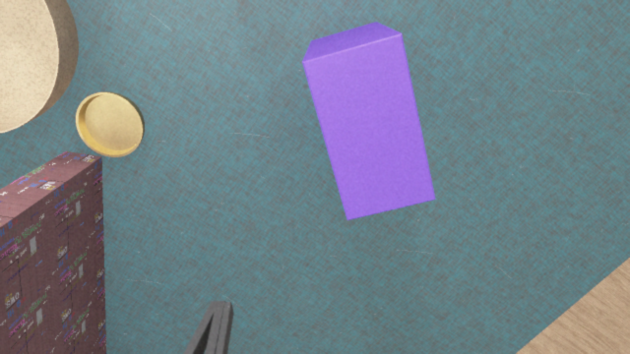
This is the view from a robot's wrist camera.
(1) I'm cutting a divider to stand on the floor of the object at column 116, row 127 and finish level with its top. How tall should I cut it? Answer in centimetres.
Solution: 0.9 cm.
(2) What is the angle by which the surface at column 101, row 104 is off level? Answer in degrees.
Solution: 0 deg.
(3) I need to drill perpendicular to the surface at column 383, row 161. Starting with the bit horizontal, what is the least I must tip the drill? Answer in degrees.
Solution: 90 deg.
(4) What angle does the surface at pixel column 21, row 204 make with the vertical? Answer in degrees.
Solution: 0 deg.
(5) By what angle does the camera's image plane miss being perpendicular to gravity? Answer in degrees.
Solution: 21 deg.
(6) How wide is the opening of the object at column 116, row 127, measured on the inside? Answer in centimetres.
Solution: 5.2 cm.
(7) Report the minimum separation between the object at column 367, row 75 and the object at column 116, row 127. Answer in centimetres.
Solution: 15.3 cm.
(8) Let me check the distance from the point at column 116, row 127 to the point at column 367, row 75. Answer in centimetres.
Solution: 24.9 cm.
